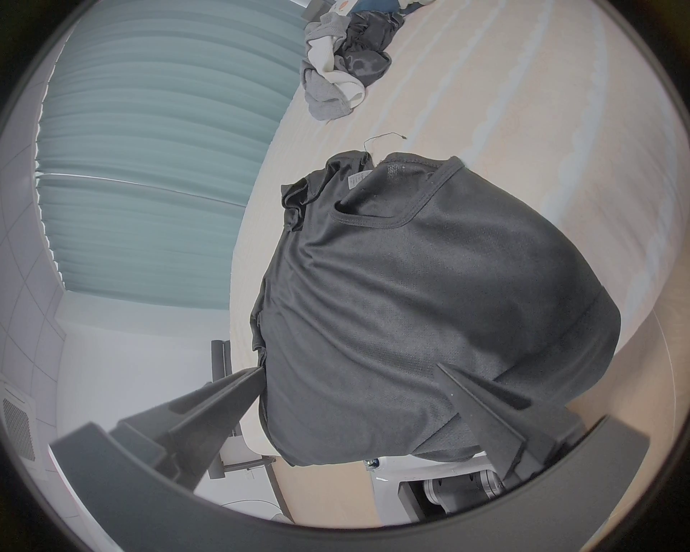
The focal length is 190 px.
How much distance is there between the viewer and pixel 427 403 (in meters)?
0.116

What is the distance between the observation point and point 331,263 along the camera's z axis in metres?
0.238

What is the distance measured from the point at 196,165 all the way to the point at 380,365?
1.818m

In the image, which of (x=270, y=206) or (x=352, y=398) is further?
(x=270, y=206)

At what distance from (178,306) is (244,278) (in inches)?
86.73

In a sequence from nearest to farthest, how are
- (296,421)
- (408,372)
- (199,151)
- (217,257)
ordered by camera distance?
(408,372), (296,421), (199,151), (217,257)

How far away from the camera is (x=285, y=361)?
329 mm

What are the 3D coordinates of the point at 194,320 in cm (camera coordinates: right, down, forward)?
(-200.9, 58.4, 205.8)

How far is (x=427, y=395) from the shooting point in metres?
0.118

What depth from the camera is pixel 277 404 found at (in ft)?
1.131

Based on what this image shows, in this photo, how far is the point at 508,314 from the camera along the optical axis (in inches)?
3.36

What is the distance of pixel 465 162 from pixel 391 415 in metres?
0.224

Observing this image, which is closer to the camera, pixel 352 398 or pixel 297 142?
pixel 352 398

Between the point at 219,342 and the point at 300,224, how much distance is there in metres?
2.558

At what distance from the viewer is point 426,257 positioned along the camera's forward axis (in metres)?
0.136

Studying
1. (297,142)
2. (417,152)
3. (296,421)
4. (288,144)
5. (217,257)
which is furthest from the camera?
(217,257)

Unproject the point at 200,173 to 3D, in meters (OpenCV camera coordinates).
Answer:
(-1.174, -0.842, 1.164)

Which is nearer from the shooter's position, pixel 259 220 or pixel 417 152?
pixel 417 152

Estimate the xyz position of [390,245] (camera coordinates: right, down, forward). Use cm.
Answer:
(4.3, -2.8, 16.7)

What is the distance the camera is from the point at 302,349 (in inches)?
10.98

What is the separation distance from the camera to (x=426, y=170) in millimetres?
136

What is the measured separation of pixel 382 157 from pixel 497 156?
0.431ft

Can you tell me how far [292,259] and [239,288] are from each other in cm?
72.4
